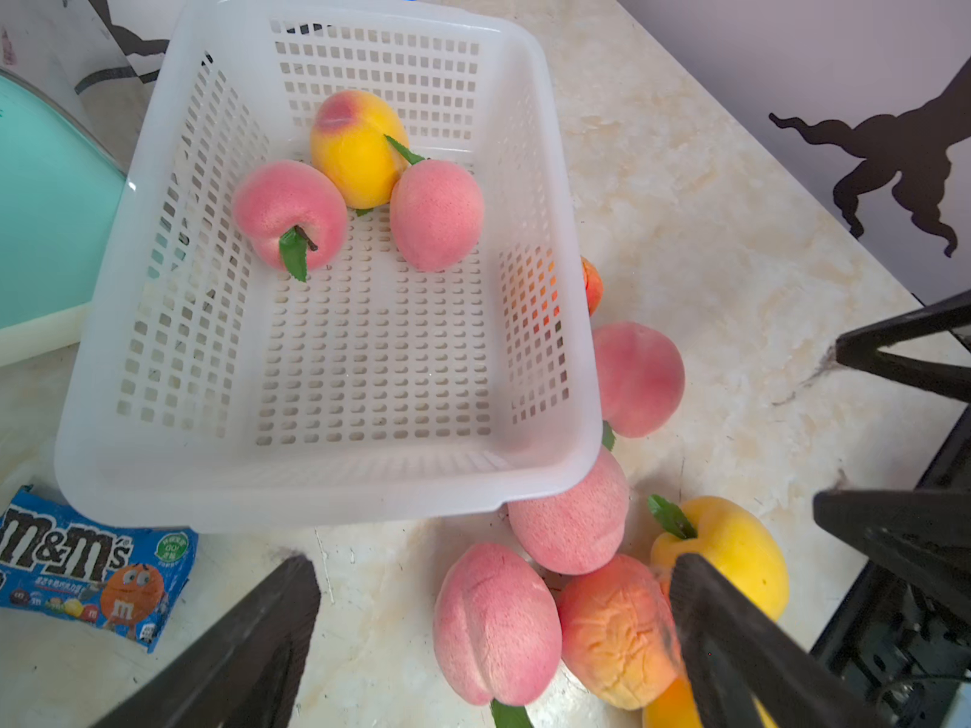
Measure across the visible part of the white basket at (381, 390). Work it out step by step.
Physical span ≈ 26.5 cm
Edges: (102, 265), (580, 265)
Apparent span = 580 - 102 = 478 px
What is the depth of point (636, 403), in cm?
28.4
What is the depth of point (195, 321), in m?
0.255
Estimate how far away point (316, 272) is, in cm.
33.5
